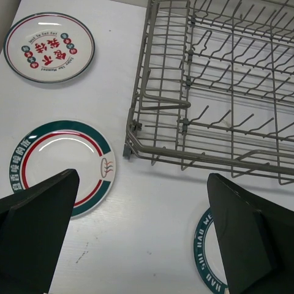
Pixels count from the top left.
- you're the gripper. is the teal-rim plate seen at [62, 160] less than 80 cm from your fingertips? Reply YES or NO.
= YES
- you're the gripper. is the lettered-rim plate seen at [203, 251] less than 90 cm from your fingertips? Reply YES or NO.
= YES
